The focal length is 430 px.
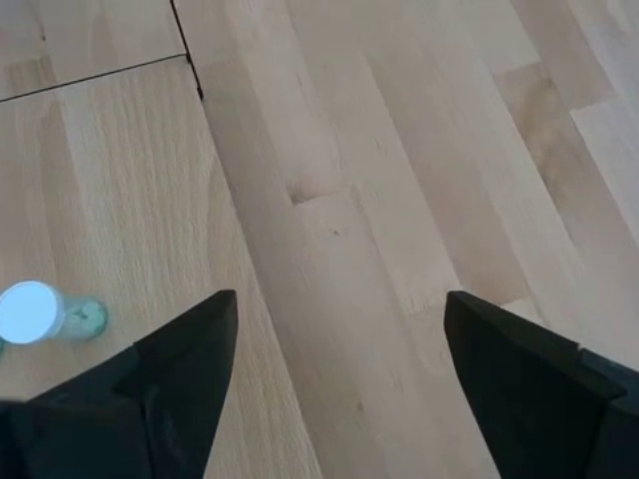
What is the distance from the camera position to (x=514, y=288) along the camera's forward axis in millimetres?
310

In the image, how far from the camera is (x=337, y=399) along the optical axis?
0.924ft

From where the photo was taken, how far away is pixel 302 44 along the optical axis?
34.5 centimetres

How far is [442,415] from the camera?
0.285 metres

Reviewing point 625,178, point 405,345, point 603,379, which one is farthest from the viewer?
point 625,178

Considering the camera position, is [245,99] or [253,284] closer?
[253,284]

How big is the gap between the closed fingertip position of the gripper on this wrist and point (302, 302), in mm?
189

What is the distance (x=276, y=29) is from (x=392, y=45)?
9.4 cm

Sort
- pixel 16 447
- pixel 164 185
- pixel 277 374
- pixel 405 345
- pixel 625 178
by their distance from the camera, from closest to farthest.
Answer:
pixel 16 447 < pixel 277 374 < pixel 164 185 < pixel 405 345 < pixel 625 178

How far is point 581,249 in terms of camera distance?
1.053ft

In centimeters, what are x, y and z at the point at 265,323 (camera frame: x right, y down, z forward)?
(-3.1, 4.8, 24.7)

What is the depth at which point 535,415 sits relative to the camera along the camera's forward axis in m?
0.075

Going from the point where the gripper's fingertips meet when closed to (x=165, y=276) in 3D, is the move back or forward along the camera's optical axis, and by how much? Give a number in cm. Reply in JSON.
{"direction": "forward", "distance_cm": 13.9}

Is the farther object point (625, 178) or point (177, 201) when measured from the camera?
point (625, 178)

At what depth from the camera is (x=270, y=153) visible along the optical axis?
0.320 metres

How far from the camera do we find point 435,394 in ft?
0.944

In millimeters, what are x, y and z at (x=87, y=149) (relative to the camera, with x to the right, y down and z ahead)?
(-143, -55, 262)

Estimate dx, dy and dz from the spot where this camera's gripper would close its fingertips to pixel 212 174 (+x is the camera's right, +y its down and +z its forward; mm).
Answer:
(-74, -58, 156)

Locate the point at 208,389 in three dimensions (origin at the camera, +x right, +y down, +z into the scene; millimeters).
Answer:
(-21, 28, 81)

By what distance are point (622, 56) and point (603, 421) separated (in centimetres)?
41.4

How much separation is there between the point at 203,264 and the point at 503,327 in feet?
0.647

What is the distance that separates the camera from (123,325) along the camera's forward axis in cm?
24.0

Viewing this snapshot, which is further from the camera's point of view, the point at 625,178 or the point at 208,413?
the point at 625,178

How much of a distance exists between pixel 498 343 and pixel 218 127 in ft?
0.924

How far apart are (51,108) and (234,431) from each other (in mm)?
226

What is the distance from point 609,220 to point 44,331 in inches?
14.54

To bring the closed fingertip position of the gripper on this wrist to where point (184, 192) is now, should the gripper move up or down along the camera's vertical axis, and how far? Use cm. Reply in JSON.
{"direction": "up", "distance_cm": 4.7}
